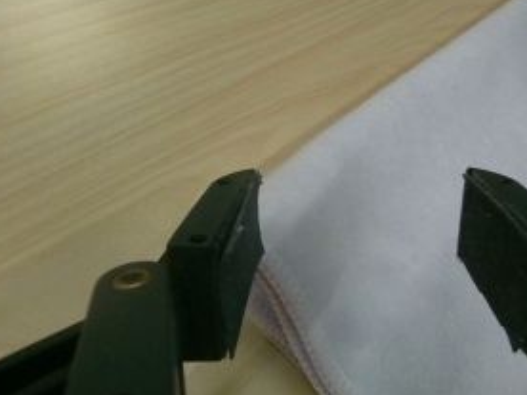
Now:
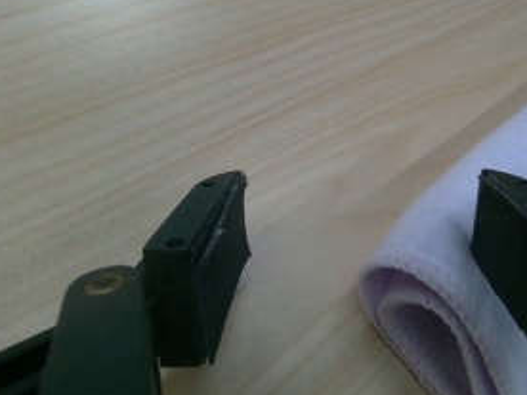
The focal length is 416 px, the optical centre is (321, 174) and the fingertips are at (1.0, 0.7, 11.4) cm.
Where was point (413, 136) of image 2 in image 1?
[269, 136]
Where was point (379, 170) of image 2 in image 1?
[235, 167]
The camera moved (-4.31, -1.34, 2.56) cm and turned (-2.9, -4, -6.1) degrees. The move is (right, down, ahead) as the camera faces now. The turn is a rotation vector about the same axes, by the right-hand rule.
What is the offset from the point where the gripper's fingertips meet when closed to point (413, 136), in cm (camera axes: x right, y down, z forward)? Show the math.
In image 1: (269, 136)
Lens distortion: small
With the camera's turn undone = (269, 136) rotated by (2.9, 4, 6.1) degrees = (303, 111)
Parallax in x = 303 - 413 = -110 px
Pixels from centre = 303 - 321 = -18 px
Depth = (focal length · move right - pixels from centre · move ahead) / parallax = (416 · (-4.31) - (-18) · 2.56) / (-110) = (-1792.96 - (-46.08)) / (-110) = -1746.88 / (-110) = 15.9 cm
Right of the camera = (x - centre x) · depth / focal length = (413 - 321) · 15.9 / 416 = 3.5 cm
Down from the camera = (y - centre y) · depth / focal length = (136 - 174) · 15.9 / 416 = -1.5 cm
From the fingertips = (right, down, depth) - fingertips = (3.5, -1.5, 15.9) - (1.0, 0.7, 11.4) = (2.5, -2.2, 4.5) cm
Is that point where the fingertips would close? no
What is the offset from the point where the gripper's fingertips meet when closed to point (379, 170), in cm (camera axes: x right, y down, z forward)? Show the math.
In image 1: (235, 167)
Lens distortion: small
With the camera's turn undone = (235, 167) rotated by (2.9, 4, 6.1) degrees = (267, 139)
Parallax in x = 267 - 379 = -112 px
Pixels from centre = 267 - 321 = -54 px
Depth = (focal length · move right - pixels from centre · move ahead) / parallax = (416 · (-4.31) - (-54) · 2.56) / (-112) = (-1792.96 - (-138.24)) / (-112) = -1654.72 / (-112) = 14.8 cm
Right of the camera = (x - centre x) · depth / focal length = (379 - 321) · 14.8 / 416 = 2.1 cm
Down from the camera = (y - centre y) · depth / focal length = (170 - 174) · 14.8 / 416 = -0.1 cm
From the fingertips = (right, down, depth) - fingertips = (2.1, -0.1, 14.8) - (1.0, 0.7, 11.4) = (1.1, -0.8, 3.4) cm
Is that point where the fingertips would close? no
